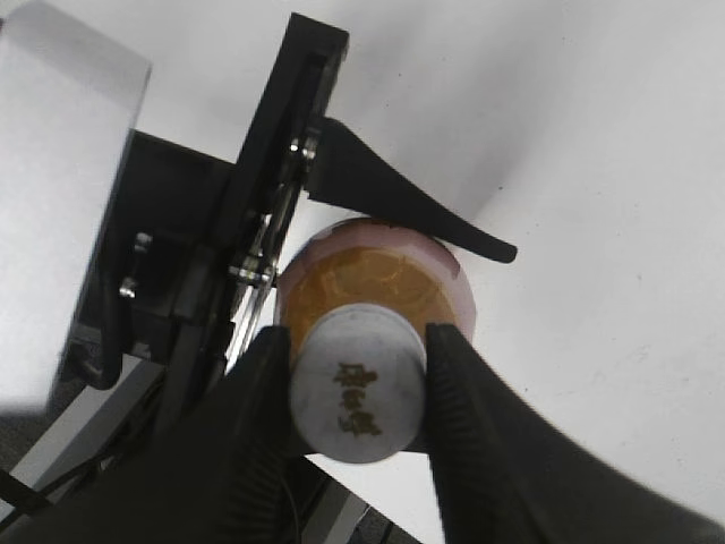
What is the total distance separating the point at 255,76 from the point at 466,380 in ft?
0.880

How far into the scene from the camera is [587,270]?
0.313m

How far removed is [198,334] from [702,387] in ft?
0.957

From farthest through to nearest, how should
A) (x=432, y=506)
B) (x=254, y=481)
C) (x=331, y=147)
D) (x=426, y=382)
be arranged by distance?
(x=432, y=506) → (x=331, y=147) → (x=426, y=382) → (x=254, y=481)

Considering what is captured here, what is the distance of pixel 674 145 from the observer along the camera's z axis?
29.7cm

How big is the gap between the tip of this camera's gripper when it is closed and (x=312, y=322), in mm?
29

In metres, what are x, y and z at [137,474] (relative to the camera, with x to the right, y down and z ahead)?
(-0.028, 0.027, 0.069)

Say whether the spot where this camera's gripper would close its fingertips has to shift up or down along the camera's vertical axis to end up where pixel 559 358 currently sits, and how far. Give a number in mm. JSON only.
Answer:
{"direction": "down", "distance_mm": 37}

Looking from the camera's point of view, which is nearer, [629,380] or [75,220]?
[75,220]

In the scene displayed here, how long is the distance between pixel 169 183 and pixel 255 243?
0.029 metres

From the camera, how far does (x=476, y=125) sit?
30.8cm

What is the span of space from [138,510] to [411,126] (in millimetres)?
275

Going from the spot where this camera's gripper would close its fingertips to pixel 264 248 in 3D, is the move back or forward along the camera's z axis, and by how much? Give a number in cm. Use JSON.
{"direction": "forward", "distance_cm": 4.5}

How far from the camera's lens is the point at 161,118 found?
1.079 feet

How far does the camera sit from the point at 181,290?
0.461 feet

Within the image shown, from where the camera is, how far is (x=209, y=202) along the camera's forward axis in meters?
0.152

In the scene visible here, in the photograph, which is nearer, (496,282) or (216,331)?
(216,331)

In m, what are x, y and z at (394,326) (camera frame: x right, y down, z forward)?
(0.006, 0.016, 0.118)

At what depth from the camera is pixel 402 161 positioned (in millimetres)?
316

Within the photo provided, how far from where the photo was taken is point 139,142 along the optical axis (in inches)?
6.16

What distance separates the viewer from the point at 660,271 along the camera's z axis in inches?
12.14

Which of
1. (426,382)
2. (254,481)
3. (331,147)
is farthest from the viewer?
(331,147)

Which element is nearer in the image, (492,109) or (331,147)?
(331,147)

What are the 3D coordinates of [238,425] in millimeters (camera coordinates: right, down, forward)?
(-18, 25, 80)

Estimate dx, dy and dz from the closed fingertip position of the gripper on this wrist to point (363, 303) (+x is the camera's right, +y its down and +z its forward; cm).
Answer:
(0.1, -1.4, 0.3)

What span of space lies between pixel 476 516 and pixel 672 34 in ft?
0.971

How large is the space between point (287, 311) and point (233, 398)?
0.072 m
